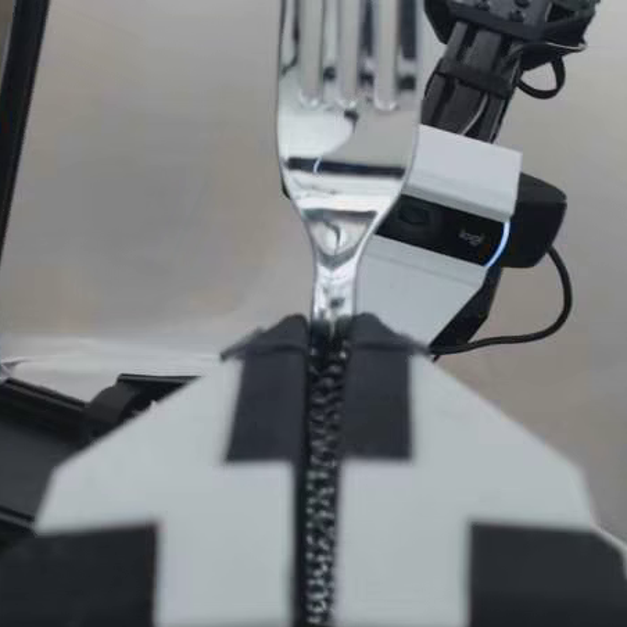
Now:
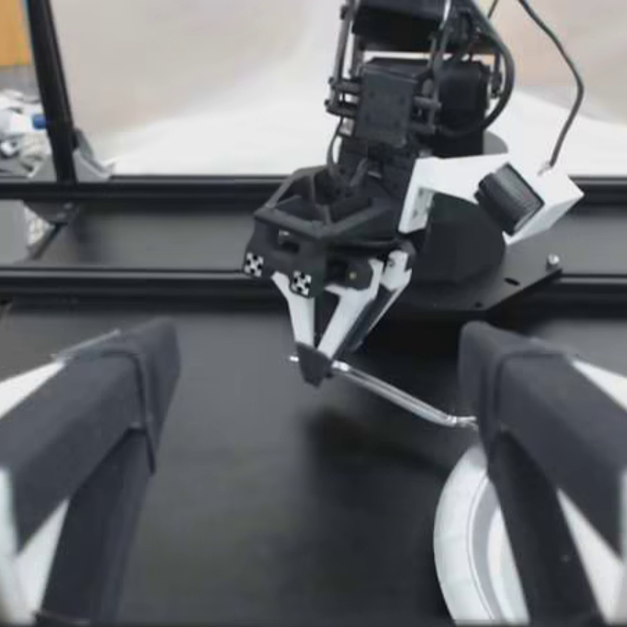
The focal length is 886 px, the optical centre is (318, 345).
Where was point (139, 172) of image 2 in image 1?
[38, 383]
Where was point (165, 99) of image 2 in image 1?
[91, 319]
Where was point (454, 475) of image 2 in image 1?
out of view
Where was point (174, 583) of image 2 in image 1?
out of view
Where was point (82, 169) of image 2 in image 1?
out of view
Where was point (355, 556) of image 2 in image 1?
out of view
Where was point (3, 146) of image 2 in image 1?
out of view
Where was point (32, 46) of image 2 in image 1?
out of view
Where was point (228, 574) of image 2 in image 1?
out of view
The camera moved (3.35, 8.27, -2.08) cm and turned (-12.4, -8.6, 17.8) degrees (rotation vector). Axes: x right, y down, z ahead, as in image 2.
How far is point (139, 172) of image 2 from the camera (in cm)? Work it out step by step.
In image 1: (38, 383)
Lens distortion: small
Without the rotation = (38, 383) rotated by (12.4, 8.6, -17.8) degrees = (171, 256)
Parallax in y = 256 - 172 = 84 px
Pixels from centre = 256 - 345 = -89 px
Depth = (focal length · move down - pixels from centre · move ahead) / parallax = (886 · 8.27 - (-89) · (-2.08)) / 84 = (7327.22 - 185.12) / 84 = 7142.1 / 84 = 85.0 cm
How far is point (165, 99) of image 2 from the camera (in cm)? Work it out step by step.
In image 1: (91, 319)
Lens distortion: small
Without the rotation = (91, 319) rotated by (12.4, 8.6, -17.8) degrees = (197, 180)
Parallax in y = 180 - 99 = 81 px
Pixels from centre = 180 - 345 = -165 px
Depth = (focal length · move down - pixels from centre · move ahead) / parallax = (886 · 8.27 - (-165) · (-2.08)) / 81 = (7327.22 - 343.2) / 81 = 6984.02 / 81 = 86.2 cm
